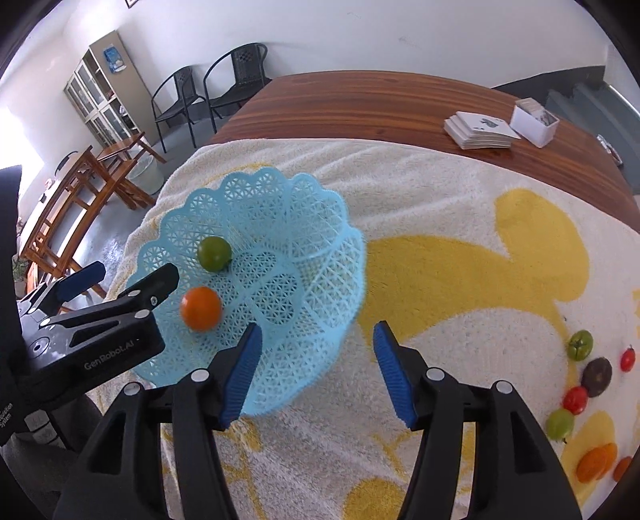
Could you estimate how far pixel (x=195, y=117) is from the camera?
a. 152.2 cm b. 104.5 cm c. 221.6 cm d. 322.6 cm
c
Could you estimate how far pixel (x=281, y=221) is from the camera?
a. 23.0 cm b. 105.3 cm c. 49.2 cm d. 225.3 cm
a
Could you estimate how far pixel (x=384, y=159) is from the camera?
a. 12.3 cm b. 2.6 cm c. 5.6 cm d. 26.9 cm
d
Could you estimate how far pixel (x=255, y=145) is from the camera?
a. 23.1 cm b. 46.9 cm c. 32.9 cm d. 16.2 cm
c
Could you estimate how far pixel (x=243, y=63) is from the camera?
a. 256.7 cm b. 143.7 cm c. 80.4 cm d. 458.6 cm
b
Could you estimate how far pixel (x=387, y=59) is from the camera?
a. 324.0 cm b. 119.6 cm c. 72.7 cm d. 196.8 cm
b
